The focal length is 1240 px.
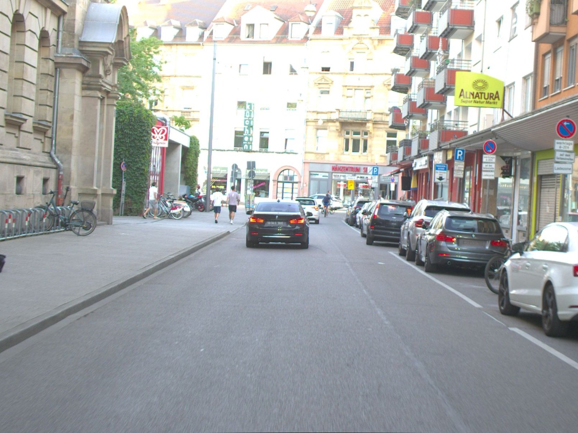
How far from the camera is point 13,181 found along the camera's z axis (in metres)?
30.7

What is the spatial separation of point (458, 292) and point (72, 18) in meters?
20.9

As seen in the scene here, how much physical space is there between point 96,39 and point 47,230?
9227 millimetres

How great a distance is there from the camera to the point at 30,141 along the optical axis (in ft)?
111

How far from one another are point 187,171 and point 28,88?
45.1 metres

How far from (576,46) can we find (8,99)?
17140mm

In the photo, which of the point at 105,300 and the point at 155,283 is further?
the point at 155,283

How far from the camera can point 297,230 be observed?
3451 centimetres

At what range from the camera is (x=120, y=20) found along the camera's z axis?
39.7 m

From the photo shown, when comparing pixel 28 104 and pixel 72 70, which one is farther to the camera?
pixel 72 70

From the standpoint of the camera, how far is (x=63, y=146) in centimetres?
3785

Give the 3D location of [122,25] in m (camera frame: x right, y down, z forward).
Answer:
(-5.32, -6.09, 39.69)

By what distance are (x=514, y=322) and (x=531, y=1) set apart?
3267cm

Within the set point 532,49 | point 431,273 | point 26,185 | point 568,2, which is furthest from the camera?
point 532,49

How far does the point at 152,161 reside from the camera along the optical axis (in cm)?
6035

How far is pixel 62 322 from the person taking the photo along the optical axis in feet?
44.7

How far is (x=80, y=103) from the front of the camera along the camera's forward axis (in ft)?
124

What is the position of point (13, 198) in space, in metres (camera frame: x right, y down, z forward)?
(-6.81, -0.45, 30.79)

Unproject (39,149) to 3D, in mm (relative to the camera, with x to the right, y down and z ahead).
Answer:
(-6872, -1823, 34154)

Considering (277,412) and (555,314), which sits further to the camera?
(555,314)

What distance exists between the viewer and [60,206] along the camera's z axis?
3297cm

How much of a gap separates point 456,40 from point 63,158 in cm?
3500

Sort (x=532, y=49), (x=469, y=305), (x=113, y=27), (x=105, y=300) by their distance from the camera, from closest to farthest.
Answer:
1. (x=105, y=300)
2. (x=469, y=305)
3. (x=113, y=27)
4. (x=532, y=49)
